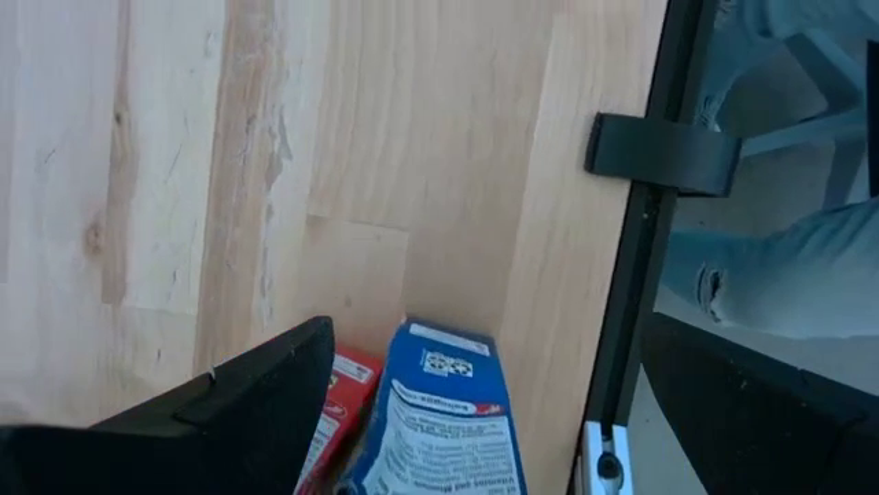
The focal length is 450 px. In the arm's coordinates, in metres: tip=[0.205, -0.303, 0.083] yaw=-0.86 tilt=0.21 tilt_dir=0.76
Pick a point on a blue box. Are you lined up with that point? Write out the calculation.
Blue box: at (437, 426)
Where the gripper would land: (469, 268)
Offset right in the image ≈ -0.013 m
Offset up in the image ≈ -0.030 m
Image right, in the arm's axes = (cos(yaw), sin(yaw)) = (cos(-0.86), sin(-0.86)) = (0.652, -0.758)
Image up, in the arm's axes = (-sin(yaw), cos(yaw)) = (0.758, 0.652)
Move = offset right · image right + offset up · image up = -0.013 · (0.652, -0.758) + (-0.030) · (0.758, 0.652) = (-0.031, -0.010) m
New position = tip + move = (0.205, -0.303) + (-0.031, -0.010) = (0.174, -0.313) m
Distance to move = √((-0.031)² + (-0.010)²) = 0.033 m
Lined up (within 0.02 m)? 0.033 ≥ 0.02, so no
